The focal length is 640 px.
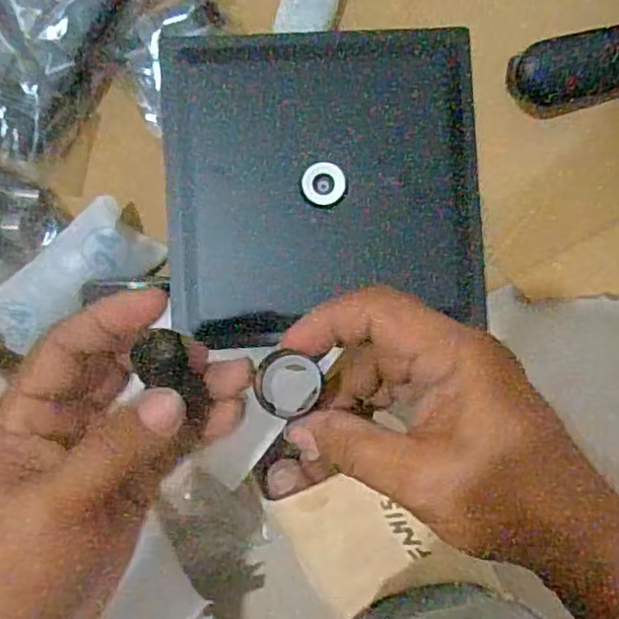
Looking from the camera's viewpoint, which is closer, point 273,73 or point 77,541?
point 77,541

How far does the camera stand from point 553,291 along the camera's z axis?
0.426 meters

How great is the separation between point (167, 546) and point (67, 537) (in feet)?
0.764

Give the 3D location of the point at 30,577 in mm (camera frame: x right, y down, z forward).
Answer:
(-100, 95, 230)

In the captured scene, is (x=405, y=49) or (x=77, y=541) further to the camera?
(x=405, y=49)

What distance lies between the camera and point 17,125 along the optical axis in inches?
16.07

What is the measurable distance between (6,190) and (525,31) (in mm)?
354

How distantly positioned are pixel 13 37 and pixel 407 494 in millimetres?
360

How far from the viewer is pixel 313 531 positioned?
399 mm

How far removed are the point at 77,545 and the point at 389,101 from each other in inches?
12.50

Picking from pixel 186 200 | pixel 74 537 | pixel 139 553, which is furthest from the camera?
pixel 139 553

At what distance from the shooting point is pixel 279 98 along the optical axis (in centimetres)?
41.4

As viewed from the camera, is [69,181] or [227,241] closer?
[227,241]

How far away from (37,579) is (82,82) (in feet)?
1.048

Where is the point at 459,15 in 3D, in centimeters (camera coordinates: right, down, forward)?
(9.5, -18.6, 40.8)

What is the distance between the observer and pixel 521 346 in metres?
0.435

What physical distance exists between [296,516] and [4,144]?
0.982ft

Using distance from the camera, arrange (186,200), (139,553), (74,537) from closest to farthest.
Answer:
1. (74,537)
2. (186,200)
3. (139,553)

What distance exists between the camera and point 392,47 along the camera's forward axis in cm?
41.7

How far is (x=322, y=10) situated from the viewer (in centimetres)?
41.2

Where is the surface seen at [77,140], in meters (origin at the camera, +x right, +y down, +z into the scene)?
(-0.160, -0.117, 0.446)

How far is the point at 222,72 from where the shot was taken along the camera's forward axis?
40.2 centimetres

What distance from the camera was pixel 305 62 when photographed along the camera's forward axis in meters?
0.415
